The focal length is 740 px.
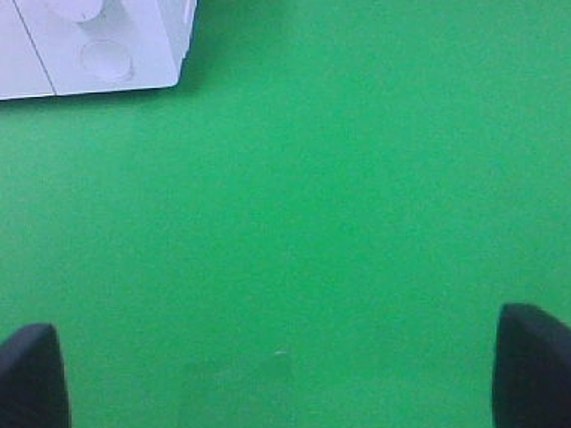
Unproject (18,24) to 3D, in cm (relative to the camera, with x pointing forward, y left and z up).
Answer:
(48.5, 17.7, 12.5)

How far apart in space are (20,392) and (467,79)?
0.468m

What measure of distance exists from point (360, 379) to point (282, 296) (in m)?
0.065

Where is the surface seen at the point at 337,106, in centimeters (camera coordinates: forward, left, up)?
(51.8, -3.6, 7.5)

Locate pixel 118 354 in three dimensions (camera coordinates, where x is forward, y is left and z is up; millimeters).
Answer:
(415, 92, -77)

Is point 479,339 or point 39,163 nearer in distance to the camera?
point 479,339

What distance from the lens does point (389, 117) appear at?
507 millimetres

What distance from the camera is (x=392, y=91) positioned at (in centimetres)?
52.2

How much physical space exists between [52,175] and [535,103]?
0.329 meters

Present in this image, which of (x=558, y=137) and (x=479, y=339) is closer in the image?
(x=479, y=339)

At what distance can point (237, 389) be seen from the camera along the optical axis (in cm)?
39.5

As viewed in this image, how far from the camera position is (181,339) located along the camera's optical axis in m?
0.417

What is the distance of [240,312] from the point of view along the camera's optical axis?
42.3cm

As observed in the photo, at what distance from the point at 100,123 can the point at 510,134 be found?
0.929ft

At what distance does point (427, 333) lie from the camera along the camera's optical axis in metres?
0.406

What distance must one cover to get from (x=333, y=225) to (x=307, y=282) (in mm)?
43

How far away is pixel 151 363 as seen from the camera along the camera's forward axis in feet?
1.344

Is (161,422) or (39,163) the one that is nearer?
(161,422)

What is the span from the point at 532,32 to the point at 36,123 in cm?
36.9

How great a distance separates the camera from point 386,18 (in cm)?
57.2

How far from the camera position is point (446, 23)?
0.562 metres
